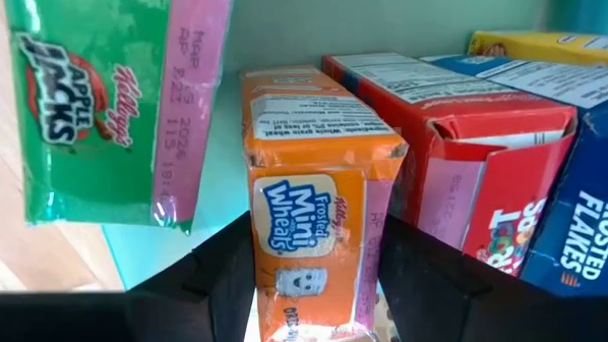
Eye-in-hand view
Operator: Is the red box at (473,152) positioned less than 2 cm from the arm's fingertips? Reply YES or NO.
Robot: NO
